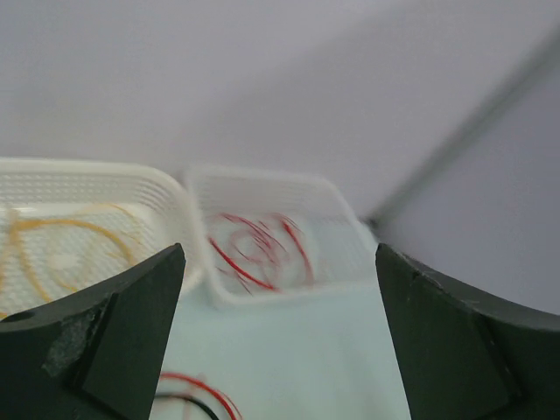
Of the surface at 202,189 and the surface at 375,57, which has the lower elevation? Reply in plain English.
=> The surface at 202,189 is lower.
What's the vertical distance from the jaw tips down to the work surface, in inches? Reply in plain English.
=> The tips are 15.3 inches up.
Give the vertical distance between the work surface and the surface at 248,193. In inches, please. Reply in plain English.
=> It's 1.9 inches up.
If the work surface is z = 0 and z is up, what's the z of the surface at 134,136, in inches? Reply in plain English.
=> It's 5.1 inches up.
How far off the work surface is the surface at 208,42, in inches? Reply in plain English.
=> It's 11.9 inches up.
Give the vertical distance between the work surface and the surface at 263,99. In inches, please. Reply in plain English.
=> Its height is 9.5 inches.
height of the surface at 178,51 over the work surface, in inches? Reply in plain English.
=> It's 10.9 inches up.
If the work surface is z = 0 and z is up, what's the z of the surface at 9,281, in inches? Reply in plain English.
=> It's 0.0 inches up.
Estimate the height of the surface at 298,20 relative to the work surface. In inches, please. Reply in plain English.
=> It's 14.5 inches up.
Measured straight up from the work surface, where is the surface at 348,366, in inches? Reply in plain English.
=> Its height is 0.0 inches.
